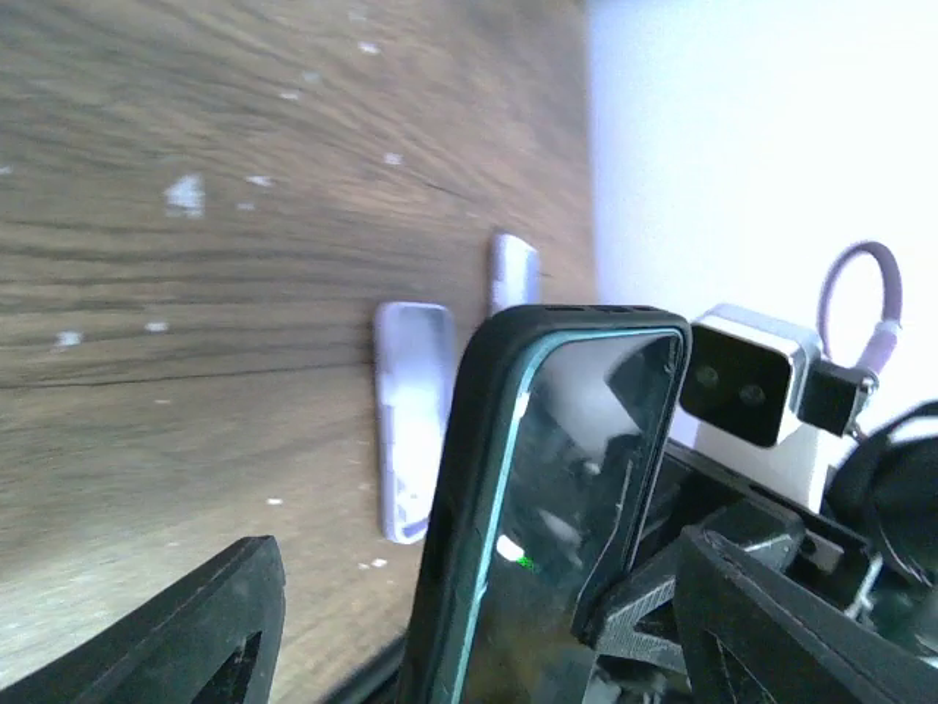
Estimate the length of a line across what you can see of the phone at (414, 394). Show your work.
Real size ~ 15.6 cm
Edges: (414, 302), (414, 541)
Size in the image = 541 - 302 = 239 px
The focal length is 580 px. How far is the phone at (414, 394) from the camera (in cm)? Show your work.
Distance from the camera = focal length * real size / size in the image = 580 * 15.6 / 239 = 37.9 cm
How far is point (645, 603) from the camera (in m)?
0.165
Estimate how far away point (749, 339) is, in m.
0.197
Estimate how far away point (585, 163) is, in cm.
75.1
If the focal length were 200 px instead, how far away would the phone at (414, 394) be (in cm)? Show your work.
Distance from the camera = focal length * real size / size in the image = 200 * 15.6 / 239 = 13.1 cm
